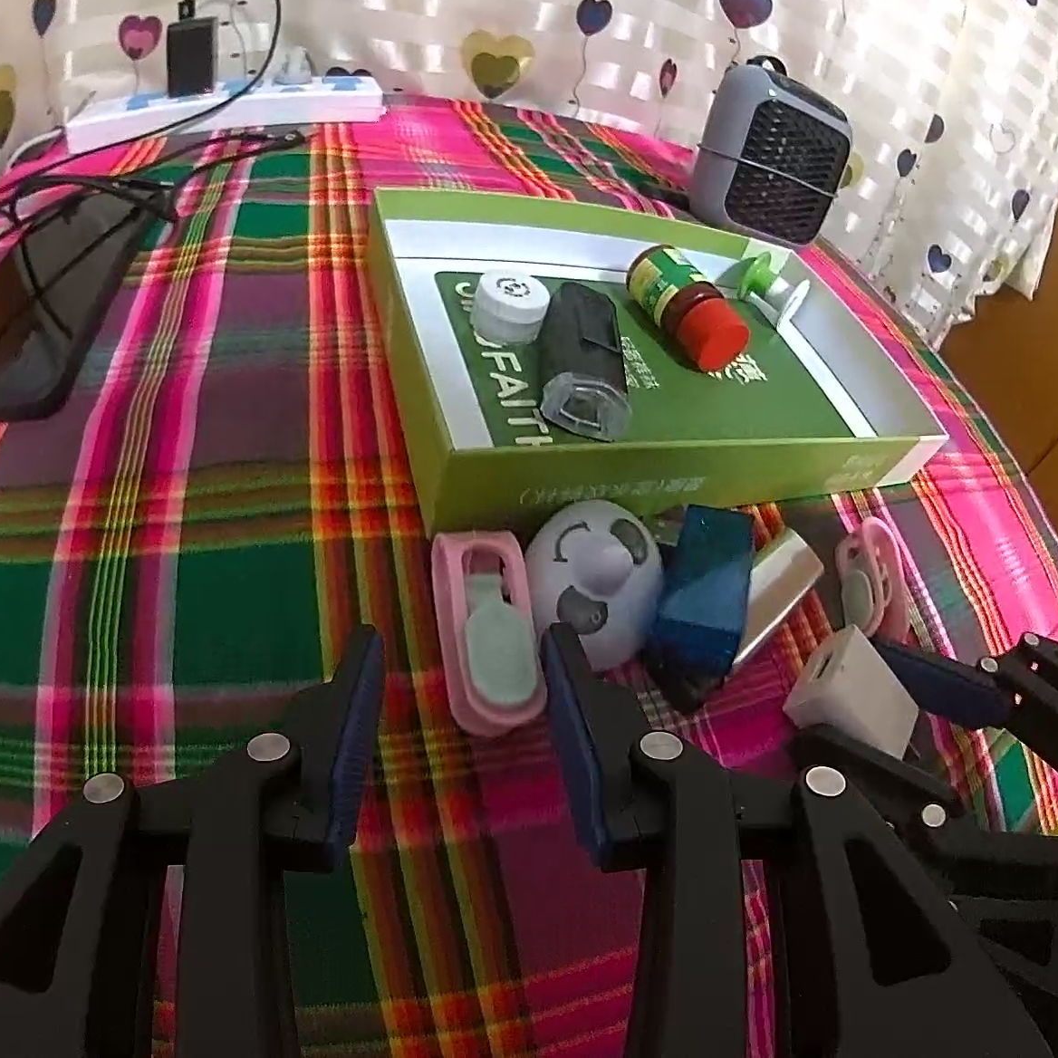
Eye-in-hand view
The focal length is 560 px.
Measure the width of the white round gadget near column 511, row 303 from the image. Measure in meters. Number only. 0.025
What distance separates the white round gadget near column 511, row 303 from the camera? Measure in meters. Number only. 0.186
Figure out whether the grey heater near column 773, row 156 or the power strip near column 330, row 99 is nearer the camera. grey heater
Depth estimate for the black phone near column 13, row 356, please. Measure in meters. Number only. 0.152
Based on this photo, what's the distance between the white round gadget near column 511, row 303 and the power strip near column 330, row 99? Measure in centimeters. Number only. 29.8
